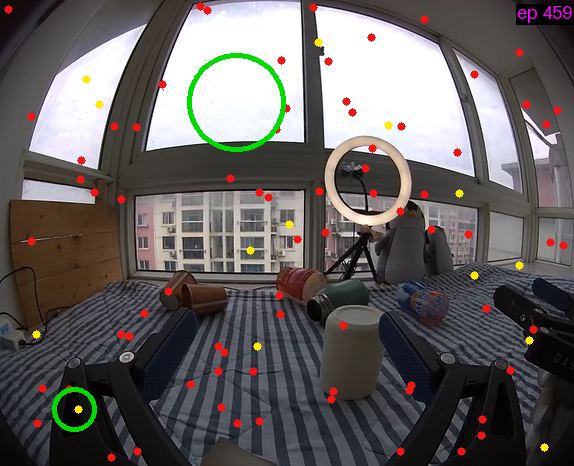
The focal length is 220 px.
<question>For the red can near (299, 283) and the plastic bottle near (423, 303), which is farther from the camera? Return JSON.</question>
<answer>{"estimate": "red can"}</answer>
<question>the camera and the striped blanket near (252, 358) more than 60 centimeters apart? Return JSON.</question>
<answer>{"estimate": false}</answer>
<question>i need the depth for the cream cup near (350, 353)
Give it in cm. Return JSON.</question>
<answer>{"estimate_cm": 19.9}</answer>
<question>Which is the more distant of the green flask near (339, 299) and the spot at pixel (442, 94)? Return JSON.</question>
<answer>{"estimate": "spot at pixel (442, 94)"}</answer>
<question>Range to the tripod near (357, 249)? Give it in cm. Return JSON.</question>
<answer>{"estimate_cm": 63.9}</answer>
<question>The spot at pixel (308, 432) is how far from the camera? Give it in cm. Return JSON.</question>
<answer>{"estimate_cm": 15.3}</answer>
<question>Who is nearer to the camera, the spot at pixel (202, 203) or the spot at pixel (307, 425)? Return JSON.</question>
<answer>{"estimate": "spot at pixel (307, 425)"}</answer>
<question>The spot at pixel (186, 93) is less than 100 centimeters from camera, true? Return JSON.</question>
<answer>{"estimate": true}</answer>
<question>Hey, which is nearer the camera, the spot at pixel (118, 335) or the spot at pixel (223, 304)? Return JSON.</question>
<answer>{"estimate": "spot at pixel (118, 335)"}</answer>
